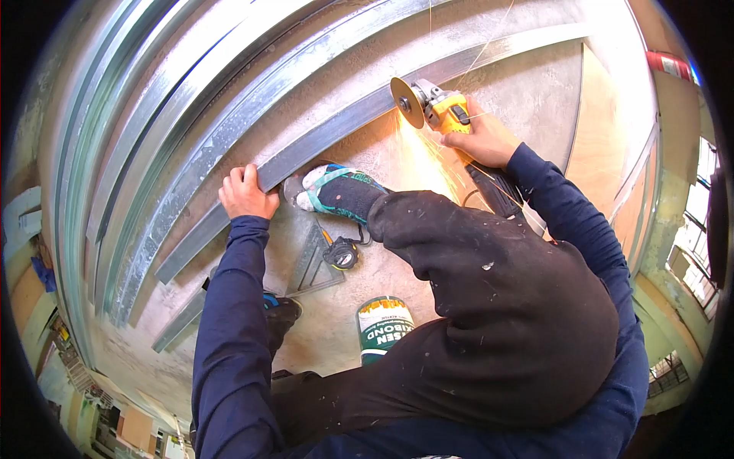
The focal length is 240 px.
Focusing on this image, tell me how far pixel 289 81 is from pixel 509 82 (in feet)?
1.688

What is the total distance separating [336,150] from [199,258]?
455 mm

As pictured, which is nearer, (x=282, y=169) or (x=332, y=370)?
(x=282, y=169)

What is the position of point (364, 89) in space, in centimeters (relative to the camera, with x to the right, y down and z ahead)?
(-0.2, -27.3, 40.9)

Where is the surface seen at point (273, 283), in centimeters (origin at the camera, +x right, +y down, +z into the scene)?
(-24.7, 14.9, 59.0)

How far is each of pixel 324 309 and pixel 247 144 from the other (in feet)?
1.606

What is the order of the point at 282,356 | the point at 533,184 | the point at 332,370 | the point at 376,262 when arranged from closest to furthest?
the point at 533,184, the point at 376,262, the point at 282,356, the point at 332,370

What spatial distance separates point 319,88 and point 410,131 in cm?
20.3

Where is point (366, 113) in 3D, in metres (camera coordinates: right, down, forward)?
(0.002, -0.206, 0.391)

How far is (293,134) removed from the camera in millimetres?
433

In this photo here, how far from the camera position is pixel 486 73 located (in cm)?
41.4

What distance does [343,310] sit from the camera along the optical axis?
0.676 metres

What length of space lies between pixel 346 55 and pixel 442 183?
0.339m

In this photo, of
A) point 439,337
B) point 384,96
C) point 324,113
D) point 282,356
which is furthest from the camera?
point 282,356

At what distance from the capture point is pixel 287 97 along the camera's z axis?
1.284 ft

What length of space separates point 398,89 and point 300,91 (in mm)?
192

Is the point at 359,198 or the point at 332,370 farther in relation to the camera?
the point at 332,370

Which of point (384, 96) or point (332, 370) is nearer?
point (384, 96)

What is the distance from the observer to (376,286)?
25.47 inches

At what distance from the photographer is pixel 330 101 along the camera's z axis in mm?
412

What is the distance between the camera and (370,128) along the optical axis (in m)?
0.454

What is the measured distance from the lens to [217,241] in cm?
50.4

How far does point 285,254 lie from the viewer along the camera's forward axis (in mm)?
560
